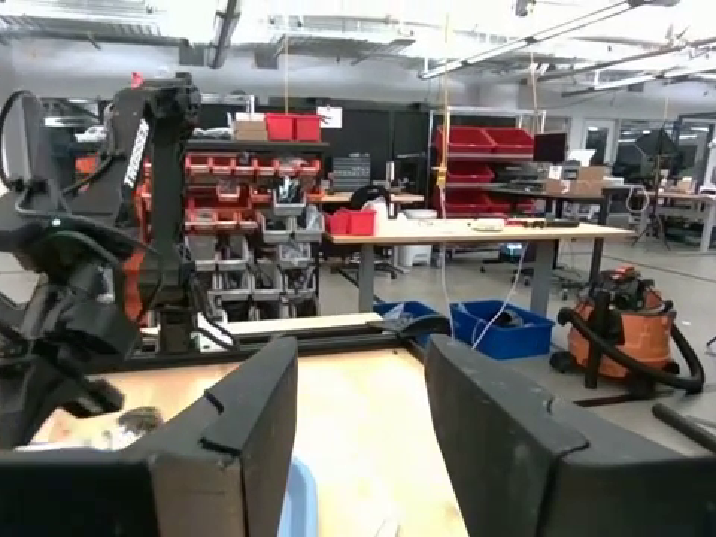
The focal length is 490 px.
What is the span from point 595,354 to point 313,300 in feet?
4.773

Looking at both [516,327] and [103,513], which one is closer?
[103,513]

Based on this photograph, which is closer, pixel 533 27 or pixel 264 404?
pixel 264 404

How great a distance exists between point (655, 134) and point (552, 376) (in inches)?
163.69

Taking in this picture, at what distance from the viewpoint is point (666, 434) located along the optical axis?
85.71 inches

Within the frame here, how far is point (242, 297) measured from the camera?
2274 mm

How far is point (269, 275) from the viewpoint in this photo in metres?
2.374

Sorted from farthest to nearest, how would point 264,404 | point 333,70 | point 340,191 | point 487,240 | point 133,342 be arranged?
point 333,70
point 340,191
point 487,240
point 133,342
point 264,404

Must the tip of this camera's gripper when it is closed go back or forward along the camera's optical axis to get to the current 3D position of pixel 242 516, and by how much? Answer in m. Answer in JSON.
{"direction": "back", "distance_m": 0.052}

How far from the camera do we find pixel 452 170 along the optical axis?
485.0 cm

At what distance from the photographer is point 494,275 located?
14.523ft

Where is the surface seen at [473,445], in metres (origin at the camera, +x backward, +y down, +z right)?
(-0.082, 0.029, 0.019)

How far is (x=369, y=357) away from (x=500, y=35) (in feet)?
16.852

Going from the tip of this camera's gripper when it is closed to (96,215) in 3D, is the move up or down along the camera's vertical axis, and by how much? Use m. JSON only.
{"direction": "up", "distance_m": 0.076}

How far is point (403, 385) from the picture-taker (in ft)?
2.217

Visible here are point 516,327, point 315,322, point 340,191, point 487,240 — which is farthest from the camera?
point 340,191

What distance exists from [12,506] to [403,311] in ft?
10.007

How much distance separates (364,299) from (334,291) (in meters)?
0.873

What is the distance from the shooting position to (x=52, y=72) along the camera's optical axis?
4.746m

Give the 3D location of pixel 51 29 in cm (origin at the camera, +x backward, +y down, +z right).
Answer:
(-453.5, -241.0, -307.6)

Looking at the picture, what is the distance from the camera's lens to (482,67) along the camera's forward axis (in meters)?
5.515

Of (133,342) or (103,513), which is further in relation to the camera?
(133,342)

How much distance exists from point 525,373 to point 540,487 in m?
2.823

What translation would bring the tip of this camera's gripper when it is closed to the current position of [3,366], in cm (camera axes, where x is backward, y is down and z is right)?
(-25.5, 6.1, -28.9)

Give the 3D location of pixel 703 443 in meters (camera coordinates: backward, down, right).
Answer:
(-2.129, 0.730, 1.430)

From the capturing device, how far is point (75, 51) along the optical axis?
476.5cm

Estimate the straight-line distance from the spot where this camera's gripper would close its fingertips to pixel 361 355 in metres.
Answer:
0.670
